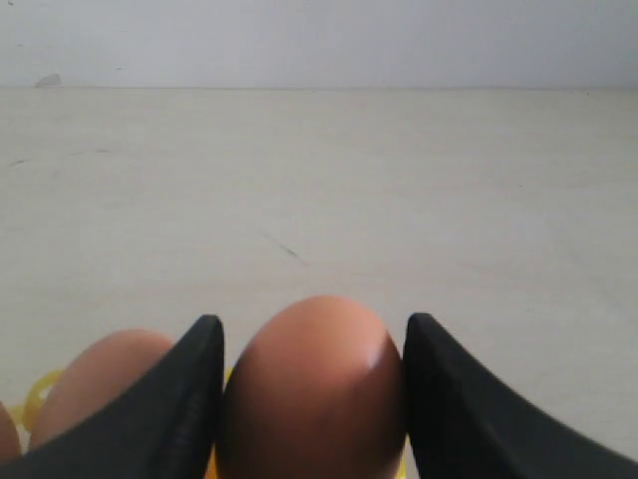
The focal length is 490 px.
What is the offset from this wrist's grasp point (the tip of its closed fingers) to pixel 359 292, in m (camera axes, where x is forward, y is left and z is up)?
(0.118, -0.021, -0.004)

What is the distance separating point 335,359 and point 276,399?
14 millimetres

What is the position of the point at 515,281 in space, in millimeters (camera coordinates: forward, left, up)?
(252, -101, -32)

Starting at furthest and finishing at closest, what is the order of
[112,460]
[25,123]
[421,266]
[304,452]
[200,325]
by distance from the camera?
1. [25,123]
2. [421,266]
3. [200,325]
4. [304,452]
5. [112,460]

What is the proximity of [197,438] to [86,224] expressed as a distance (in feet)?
0.675

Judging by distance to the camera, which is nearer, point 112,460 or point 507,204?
point 112,460

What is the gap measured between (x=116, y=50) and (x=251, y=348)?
361mm

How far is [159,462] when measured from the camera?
0.238ft

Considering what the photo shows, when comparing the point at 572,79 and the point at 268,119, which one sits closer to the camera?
the point at 268,119

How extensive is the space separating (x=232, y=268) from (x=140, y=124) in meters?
0.174

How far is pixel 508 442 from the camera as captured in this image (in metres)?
0.068

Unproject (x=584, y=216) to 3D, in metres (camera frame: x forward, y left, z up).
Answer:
(0.302, -0.163, 0.002)

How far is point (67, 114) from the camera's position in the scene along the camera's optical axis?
370 mm

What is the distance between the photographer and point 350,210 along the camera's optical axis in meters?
0.293

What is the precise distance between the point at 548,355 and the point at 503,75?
1.011 feet

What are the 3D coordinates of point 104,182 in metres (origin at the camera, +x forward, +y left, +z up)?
(0.302, 0.130, 0.023)

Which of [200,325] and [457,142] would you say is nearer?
[200,325]

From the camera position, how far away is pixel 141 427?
0.237ft

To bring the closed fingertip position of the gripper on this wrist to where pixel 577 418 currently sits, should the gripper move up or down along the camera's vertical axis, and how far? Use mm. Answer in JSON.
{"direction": "down", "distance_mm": 45}

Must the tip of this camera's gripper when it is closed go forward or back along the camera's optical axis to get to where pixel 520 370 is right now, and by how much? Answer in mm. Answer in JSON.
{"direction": "forward", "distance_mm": 88}

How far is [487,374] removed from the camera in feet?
0.287

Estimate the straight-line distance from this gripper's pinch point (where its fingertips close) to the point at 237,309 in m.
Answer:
0.112

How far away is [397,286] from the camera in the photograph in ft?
0.800

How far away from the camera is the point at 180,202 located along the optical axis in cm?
29.0

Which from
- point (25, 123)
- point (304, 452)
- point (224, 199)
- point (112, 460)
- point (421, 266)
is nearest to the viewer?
point (112, 460)

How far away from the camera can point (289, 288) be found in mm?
238

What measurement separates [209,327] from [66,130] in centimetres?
30.1
